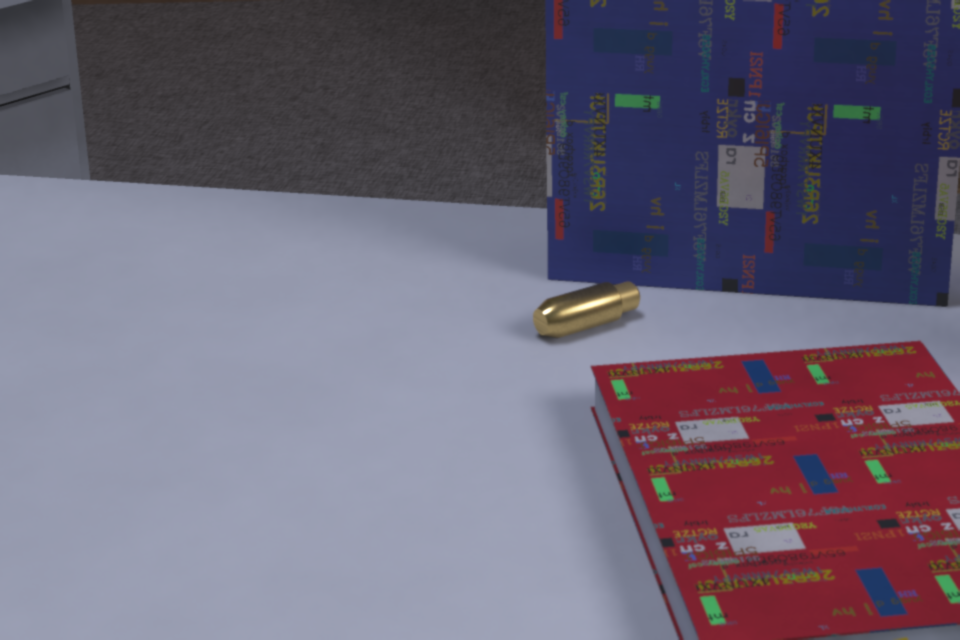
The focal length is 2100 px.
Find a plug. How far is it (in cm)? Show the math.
Pixel: (585, 308)
Edge pixels: (581, 289), (592, 327)
Size in pixels = √((592 - 581)² + (327 - 289)²) = 40 px
Real size ≈ 1.8 cm
Depth = focal length × real size / size in pixels = 2100 × 1.8 / 40 = 94.5 cm
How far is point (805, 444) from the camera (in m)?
0.84
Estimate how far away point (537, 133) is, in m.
3.12
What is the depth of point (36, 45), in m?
2.11
